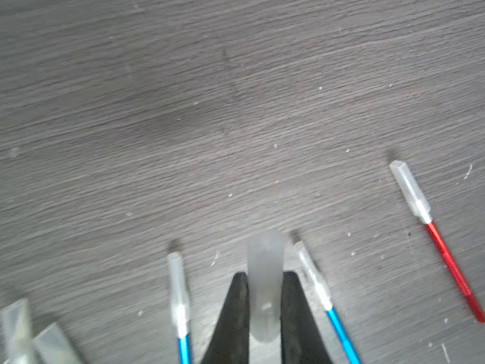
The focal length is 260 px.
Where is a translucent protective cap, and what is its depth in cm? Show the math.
Pixel: (418, 204)
Opposite edges: (396, 160), (427, 223)
Size in pixels = sqrt((427 - 396)^2 + (223 - 160)^2) = 70 px
Real size: about 5.1 cm
Distance from the camera = focal length * real size / size in pixels = 260 * 5.1 / 70 = 18.9 cm
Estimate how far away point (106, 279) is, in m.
0.167
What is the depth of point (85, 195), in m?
0.164
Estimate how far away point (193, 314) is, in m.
0.175
